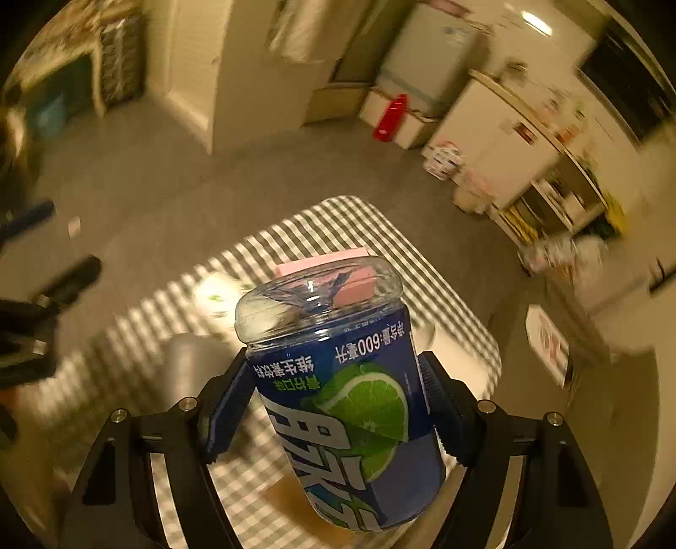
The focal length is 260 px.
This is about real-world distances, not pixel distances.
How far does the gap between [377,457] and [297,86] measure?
4.804 ft

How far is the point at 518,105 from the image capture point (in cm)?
101.1

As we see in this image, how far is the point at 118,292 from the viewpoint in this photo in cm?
63.2

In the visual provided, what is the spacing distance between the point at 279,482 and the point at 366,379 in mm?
207

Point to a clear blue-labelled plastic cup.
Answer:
[344, 393]

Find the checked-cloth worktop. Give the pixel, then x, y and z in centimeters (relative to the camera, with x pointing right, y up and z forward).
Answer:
(440, 279), at (16.0, 0.7, 38.8)

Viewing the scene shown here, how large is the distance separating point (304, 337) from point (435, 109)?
188.6 cm

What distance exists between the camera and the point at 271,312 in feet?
0.29

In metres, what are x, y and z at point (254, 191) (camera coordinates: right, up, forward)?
(-0.349, 0.387, 1.003)

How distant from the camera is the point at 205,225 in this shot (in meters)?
0.85

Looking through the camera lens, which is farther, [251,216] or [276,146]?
[276,146]

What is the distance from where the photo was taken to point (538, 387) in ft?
2.06

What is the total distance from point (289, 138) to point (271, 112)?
19.3cm

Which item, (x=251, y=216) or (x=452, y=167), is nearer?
(x=251, y=216)

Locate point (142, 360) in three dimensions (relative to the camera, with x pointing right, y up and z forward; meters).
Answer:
(-0.196, -0.077, 0.199)

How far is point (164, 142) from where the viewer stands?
965 millimetres

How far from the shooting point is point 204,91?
0.83 metres

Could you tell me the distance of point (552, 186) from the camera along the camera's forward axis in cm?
127.9

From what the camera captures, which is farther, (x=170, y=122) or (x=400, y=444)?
(x=170, y=122)
